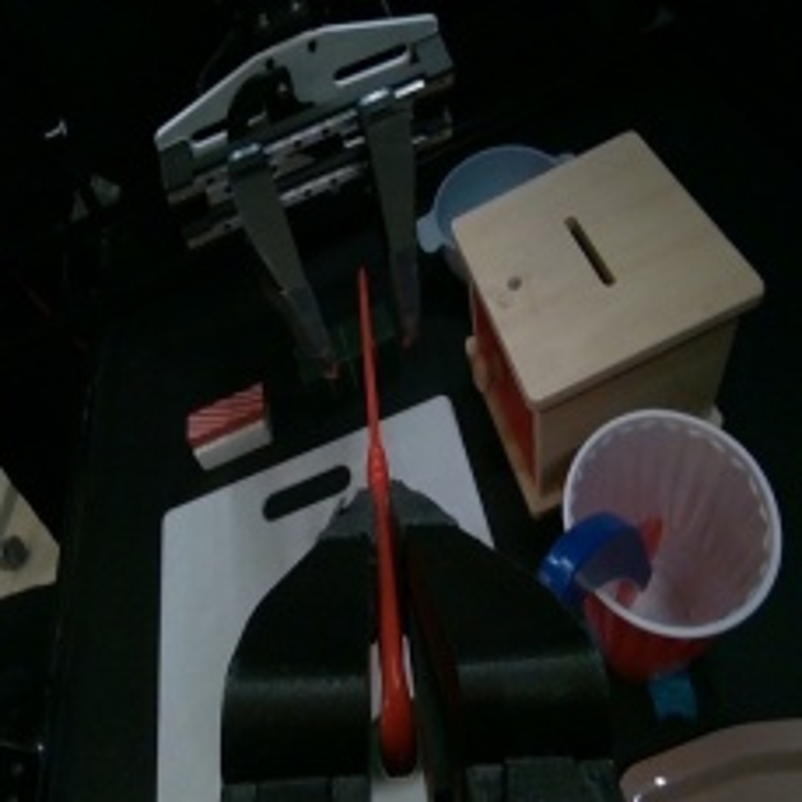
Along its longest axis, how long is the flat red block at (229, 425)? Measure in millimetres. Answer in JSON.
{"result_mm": 74}

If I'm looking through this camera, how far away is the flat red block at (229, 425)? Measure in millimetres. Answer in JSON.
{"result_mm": 516}

